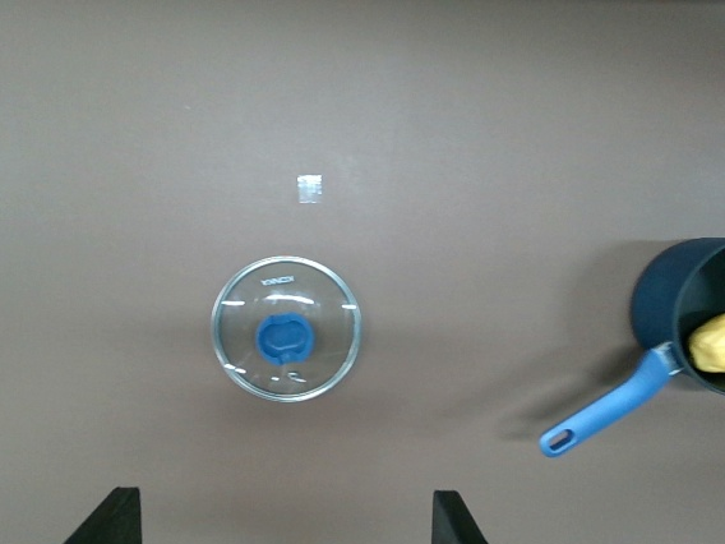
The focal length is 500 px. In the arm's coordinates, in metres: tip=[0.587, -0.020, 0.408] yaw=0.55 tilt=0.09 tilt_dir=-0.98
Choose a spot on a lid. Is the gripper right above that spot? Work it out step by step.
Lid: at (286, 318)
Going straight down, the gripper lands at: (310, 301)
Gap right in the picture ≈ -0.025 m
Gap up in the picture ≈ -0.010 m
Picture right, in the arm's axes = (cos(yaw), sin(yaw)) = (cos(0.55), sin(0.55)) = (0.853, 0.523)
Picture up, in the arm's axes = (-sin(yaw), cos(yaw)) = (-0.523, 0.853)
Move = gap right * picture right + gap up * picture up = -0.025 * (0.853, 0.523) + (-0.010) * (-0.523, 0.853) = (-0.016, -0.022) m
New position = tip + move = (0.587, -0.020) + (-0.016, -0.022) = (0.571, -0.042) m
Length of the move = sqrt((-0.016)^2 + (-0.022)^2) = 0.027 m
Lined up (within 0.02 m)? 0.027 >= 0.02, so no
